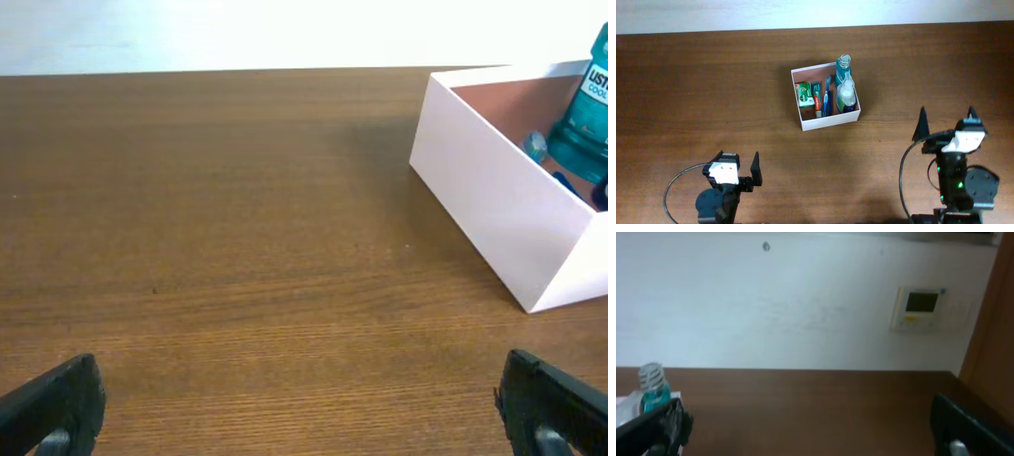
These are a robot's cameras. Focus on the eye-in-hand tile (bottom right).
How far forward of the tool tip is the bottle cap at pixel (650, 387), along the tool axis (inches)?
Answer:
Approx. 7.8 inches.
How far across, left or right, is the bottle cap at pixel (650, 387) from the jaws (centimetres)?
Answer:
21.6 centimetres to the left, roughly.
